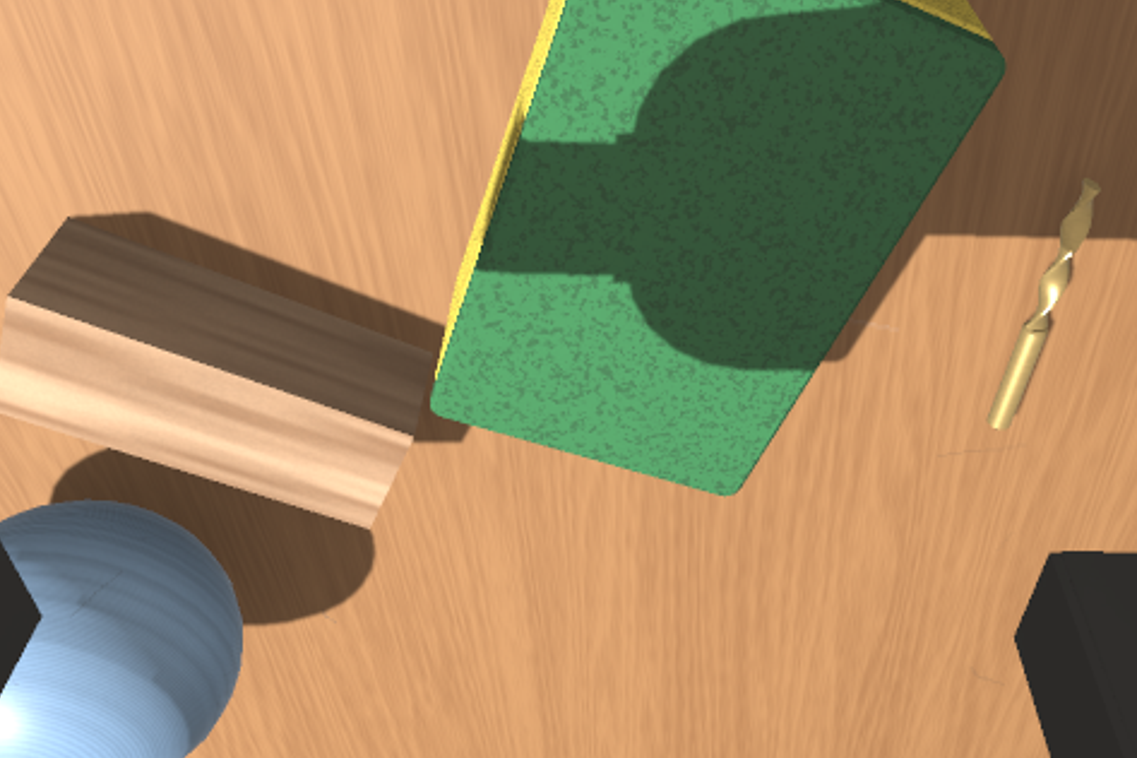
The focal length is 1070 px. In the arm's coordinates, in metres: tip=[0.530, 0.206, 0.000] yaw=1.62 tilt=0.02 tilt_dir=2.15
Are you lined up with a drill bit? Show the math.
Drill bit: pixel (1046, 301)
Spot straight below the gripper: (561, 258)
Offset right in the picture ≈ 0.094 m
Offset up in the picture ≈ -0.031 m
Picture right, in the arm's axes = (cos(yaw), sin(yaw)) = (cos(1.62), sin(1.62)) = (-0.049, 0.999)
Picture up, in the arm's axes = (-sin(yaw), cos(yaw)) = (-0.999, -0.049)
Move = offset right * picture right + offset up * picture up = 0.094 * (-0.049, 0.999) + (-0.031) * (-0.999, -0.049) = (0.026, 0.095) m
Goal = tip + move = (0.530, 0.206) + (0.026, 0.095) = (0.556, 0.301) m
Length of the move = sqrt(0.026^2 + 0.095^2) = 0.098 m
Lined up (within 0.02 m)? 0.098 >= 0.02, so no
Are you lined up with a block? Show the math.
Block: pixel (207, 374)
Spot straight below the gripper: (561, 258)
Offset right in the picture ≈ -0.064 m
Offset up in the picture ≈ -0.034 m
Picture right, in the arm's axes = (cos(yaw), sin(yaw)) = (cos(1.62), sin(1.62)) = (-0.049, 0.999)
Picture up, in the arm's axes = (-sin(yaw), cos(yaw)) = (-0.999, -0.049)
Move = offset right * picture right + offset up * picture up = -0.064 * (-0.049, 0.999) + (-0.034) * (-0.999, -0.049) = (0.037, -0.062) m
Goal = tip + move = (0.530, 0.206) + (0.037, -0.062) = (0.567, 0.144) m
Length of the move = sqrt(0.037^2 + (-0.062)^2) = 0.072 m
Lined up (within 0.02 m)? 0.072 >= 0.02, so no
